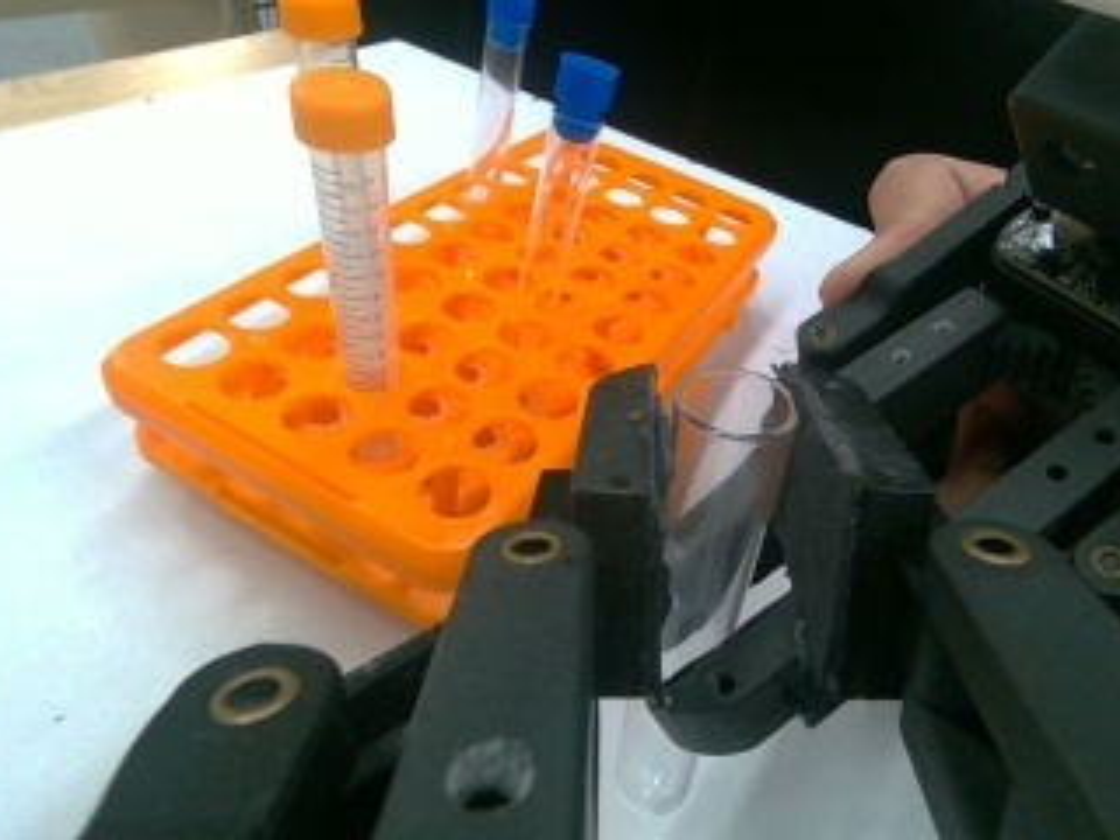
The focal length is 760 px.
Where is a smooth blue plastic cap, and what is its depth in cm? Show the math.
Pixel: (586, 78)
Endpoints: (574, 141), (591, 59)
Size in the image = √((591 - 574)² + (141 - 59)²) = 84 px
Real size ≈ 2.1 cm
Distance = focal length · real size / size in the image = 760 · 2.1 / 84 = 19.0 cm
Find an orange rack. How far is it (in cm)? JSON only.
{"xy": [376, 477], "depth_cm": 19.0}
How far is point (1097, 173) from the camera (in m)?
0.11
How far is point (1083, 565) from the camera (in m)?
0.11
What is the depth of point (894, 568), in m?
0.08
